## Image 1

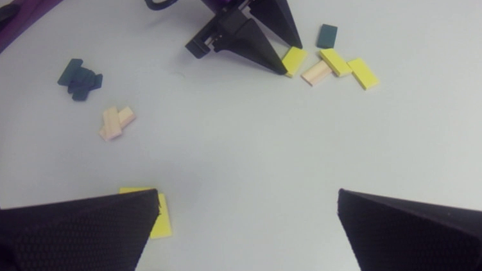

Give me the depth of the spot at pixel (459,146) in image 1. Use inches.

I'd estimate 10.5 inches.

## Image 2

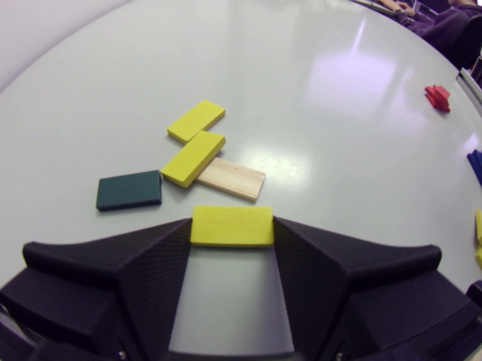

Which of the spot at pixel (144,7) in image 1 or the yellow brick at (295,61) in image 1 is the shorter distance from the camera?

The yellow brick at (295,61) in image 1 is nearer.

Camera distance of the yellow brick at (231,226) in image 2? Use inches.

I'd say 5.7 inches.

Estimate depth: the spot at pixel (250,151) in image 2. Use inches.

Its depth is about 5.9 inches.

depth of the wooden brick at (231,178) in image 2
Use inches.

Maybe 5.2 inches.

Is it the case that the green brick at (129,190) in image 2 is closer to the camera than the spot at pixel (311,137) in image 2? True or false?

true

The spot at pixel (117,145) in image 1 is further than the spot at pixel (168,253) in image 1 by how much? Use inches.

Something like 2.3 inches.

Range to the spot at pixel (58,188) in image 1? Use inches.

The spot at pixel (58,188) in image 1 sits about 11.7 inches away.

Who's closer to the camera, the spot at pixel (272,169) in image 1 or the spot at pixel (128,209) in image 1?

The spot at pixel (128,209) in image 1, by the look of it.

